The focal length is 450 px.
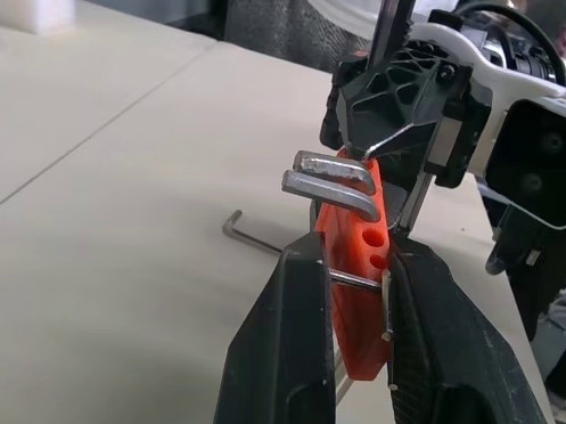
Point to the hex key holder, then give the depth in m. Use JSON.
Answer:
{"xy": [358, 261], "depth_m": 0.089}

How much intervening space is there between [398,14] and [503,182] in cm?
7.5

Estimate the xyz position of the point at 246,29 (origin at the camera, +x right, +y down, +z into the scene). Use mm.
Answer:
(-69, -354, 870)

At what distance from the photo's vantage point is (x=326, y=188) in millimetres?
95

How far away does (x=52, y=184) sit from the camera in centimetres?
34.0

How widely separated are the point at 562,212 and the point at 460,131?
0.048 metres

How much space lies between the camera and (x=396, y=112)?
12.6 cm

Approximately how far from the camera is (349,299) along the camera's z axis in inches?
3.44

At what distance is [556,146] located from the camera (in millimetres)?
150

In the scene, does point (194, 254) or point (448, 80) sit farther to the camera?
point (194, 254)

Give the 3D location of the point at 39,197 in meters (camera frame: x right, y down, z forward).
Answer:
(-0.171, -0.010, 0.324)

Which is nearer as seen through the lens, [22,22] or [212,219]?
[212,219]

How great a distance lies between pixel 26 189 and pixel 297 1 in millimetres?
653

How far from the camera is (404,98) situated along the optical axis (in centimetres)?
13.2

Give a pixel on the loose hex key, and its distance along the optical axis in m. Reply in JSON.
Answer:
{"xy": [231, 230], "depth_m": 0.328}

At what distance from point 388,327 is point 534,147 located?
0.115 meters

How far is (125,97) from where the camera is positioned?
1.570 feet

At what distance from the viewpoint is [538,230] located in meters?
0.199

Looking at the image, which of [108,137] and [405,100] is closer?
[405,100]
